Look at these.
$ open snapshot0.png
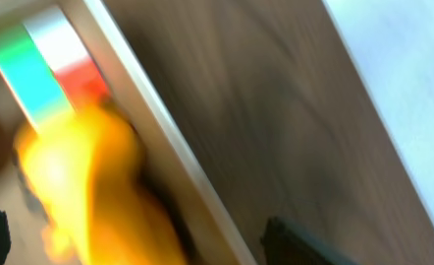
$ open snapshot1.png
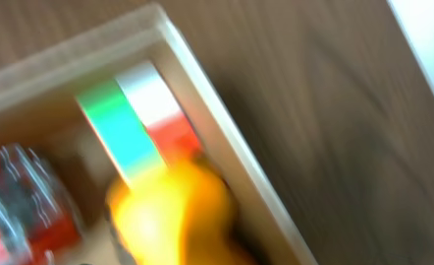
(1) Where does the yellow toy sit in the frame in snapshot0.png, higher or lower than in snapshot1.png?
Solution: higher
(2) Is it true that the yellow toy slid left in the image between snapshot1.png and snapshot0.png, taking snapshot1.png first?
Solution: yes
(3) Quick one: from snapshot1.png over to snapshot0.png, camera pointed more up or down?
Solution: down
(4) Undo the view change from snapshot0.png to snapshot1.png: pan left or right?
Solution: right
